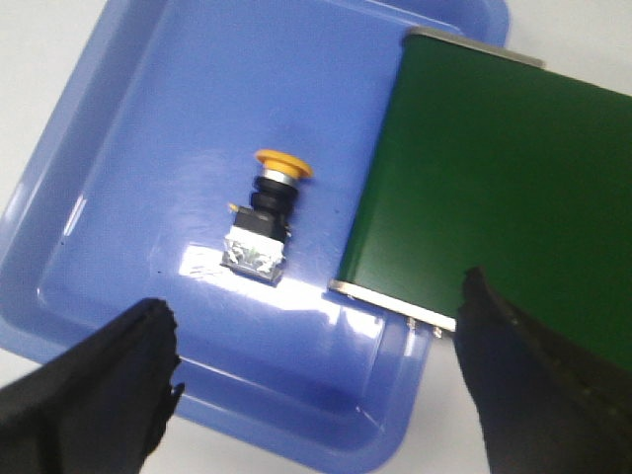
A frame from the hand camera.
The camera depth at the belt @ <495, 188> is 0.265 metres.
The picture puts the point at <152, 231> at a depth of 0.321 metres.
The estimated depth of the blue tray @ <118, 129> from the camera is 0.337 metres.
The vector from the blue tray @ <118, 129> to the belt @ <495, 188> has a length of 0.249 metres.
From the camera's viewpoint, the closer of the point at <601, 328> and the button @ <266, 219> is the point at <601, 328>.
